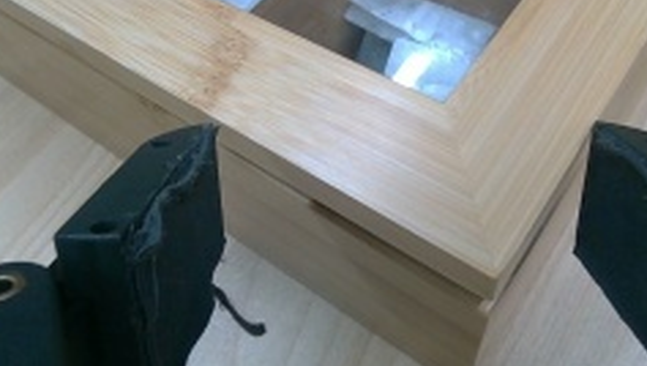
What's the distance from my viewpoint to the spot at <154, 214>? Roughly is fine. Reply in plain English. Answer: Around 80 mm.
Can you see the box? Return a boolean. Answer: true
Is the camera more than 200 mm away from the spot at <361, 238>? Return a boolean. Answer: false
